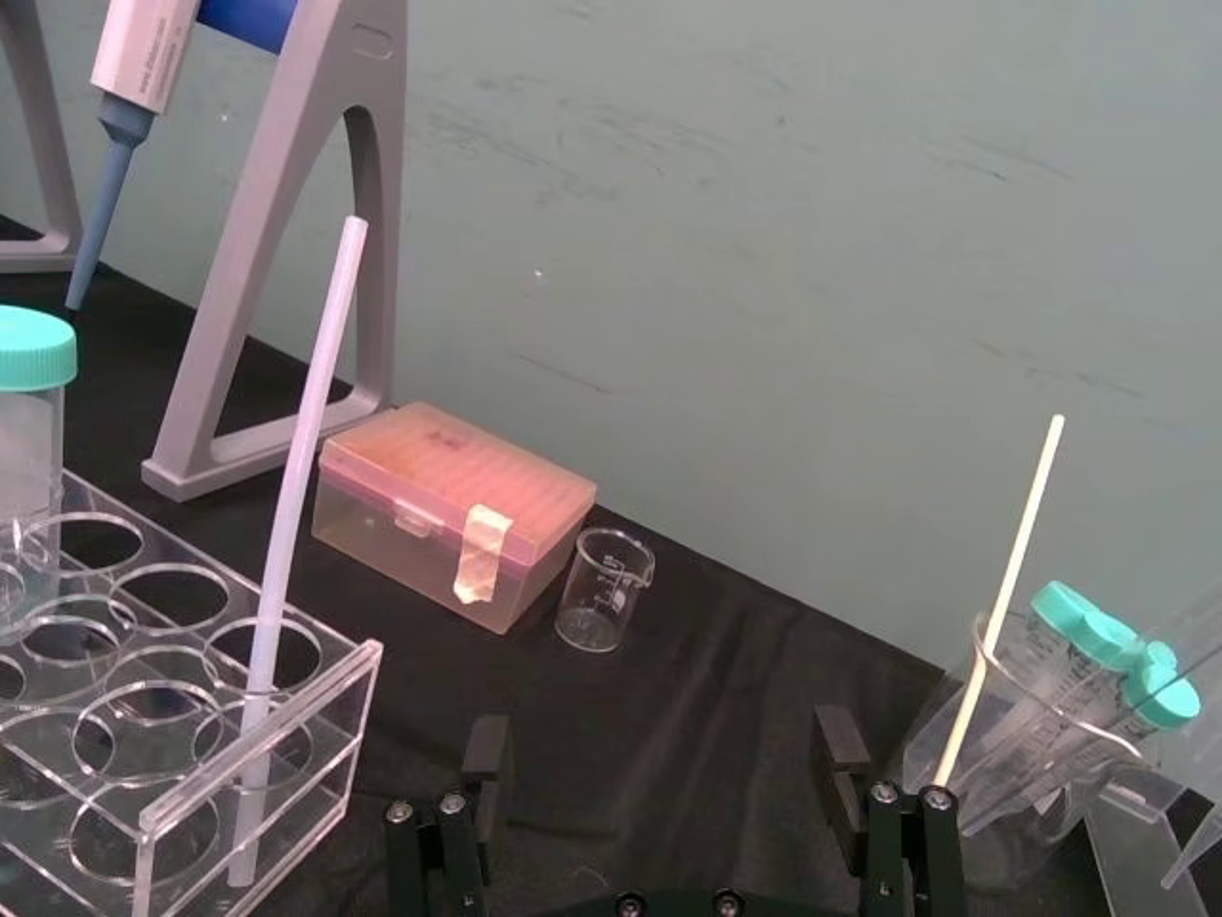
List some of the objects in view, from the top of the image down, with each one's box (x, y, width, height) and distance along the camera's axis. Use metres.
gray pipette stand: [141, 0, 266, 501], 0.333 m
gray pipette stand: [0, 0, 82, 273], 0.527 m
white blue pipette: [65, 0, 135, 315], 0.325 m
white plastic straw: [229, 216, 140, 672], 0.220 m
pink pipette tip box: [313, 403, 283, 231], 0.342 m
white plastic straw: [934, 415, 131, 372], 0.330 m
small glass beaker: [556, 527, 99, 126], 0.347 m
small glass beaker: [890, 609, 252, 285], 0.291 m

